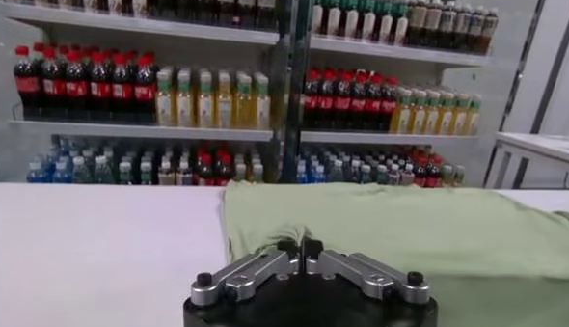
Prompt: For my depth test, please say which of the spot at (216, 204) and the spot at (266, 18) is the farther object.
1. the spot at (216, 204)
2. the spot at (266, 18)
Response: 2. the spot at (266, 18)

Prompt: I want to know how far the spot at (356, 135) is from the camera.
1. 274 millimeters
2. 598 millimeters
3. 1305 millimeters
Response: 3. 1305 millimeters

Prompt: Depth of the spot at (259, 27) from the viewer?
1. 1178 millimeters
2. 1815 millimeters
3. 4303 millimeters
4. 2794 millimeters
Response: 1. 1178 millimeters

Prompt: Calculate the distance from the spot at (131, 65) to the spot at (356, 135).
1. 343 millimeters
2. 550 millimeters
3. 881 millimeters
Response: 3. 881 millimeters

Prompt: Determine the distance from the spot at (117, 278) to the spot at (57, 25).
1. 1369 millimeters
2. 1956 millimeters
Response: 1. 1369 millimeters

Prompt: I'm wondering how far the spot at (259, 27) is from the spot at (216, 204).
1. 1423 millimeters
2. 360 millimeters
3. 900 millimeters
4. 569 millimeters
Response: 3. 900 millimeters

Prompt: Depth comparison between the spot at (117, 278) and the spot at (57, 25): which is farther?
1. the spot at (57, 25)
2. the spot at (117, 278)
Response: 1. the spot at (57, 25)

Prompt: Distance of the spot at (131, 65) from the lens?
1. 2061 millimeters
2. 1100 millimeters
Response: 2. 1100 millimeters

